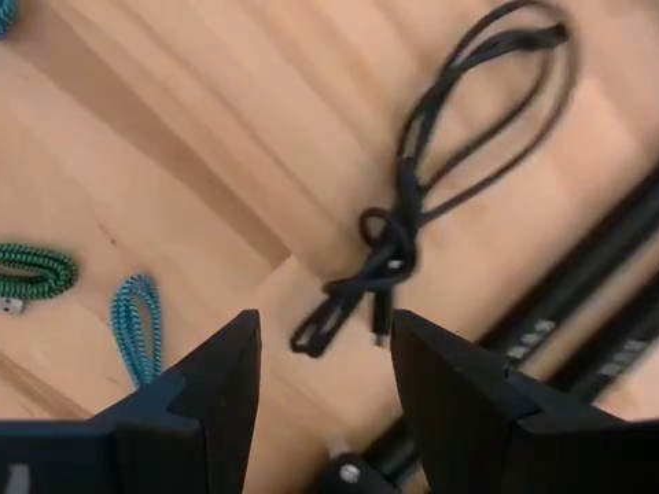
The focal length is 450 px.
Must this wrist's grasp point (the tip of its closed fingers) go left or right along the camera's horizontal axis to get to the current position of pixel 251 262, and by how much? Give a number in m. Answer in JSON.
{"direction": "left", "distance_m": 0.041}

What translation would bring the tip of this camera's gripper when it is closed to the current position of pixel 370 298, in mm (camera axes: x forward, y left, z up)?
(143, -22, -9)

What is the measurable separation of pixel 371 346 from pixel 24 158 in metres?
0.201

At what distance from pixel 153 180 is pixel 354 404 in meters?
0.167

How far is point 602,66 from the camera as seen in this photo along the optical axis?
10.35 inches

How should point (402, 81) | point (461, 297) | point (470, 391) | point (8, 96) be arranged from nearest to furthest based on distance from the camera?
point (470, 391) < point (8, 96) < point (402, 81) < point (461, 297)

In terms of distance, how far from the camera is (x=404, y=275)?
23.2cm

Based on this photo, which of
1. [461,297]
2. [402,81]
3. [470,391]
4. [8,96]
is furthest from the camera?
[461,297]

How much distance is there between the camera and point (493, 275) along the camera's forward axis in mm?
270

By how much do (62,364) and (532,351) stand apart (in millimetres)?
258

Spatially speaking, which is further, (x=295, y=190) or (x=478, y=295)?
(x=478, y=295)

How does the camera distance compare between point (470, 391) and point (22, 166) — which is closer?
point (470, 391)

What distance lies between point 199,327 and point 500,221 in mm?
178

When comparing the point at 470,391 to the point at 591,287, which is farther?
the point at 591,287

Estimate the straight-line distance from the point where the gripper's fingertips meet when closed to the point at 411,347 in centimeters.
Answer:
2.2

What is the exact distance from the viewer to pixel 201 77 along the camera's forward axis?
208mm

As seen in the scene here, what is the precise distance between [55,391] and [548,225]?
28.6 cm

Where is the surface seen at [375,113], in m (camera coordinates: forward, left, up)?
(0.234, -0.023, 0.069)

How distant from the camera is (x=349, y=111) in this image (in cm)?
23.0

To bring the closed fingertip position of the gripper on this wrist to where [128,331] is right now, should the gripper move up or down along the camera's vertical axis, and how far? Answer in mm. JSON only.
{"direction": "down", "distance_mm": 22}

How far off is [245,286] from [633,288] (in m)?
0.237

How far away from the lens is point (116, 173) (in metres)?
0.205

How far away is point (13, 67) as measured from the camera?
18.5cm

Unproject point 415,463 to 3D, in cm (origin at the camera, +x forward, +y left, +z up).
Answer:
(25.7, -4.8, -12.2)

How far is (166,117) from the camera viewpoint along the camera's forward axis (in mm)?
207

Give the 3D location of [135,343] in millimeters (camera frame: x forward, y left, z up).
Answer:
(217, 98, -49)

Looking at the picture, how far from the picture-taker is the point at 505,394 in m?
0.068
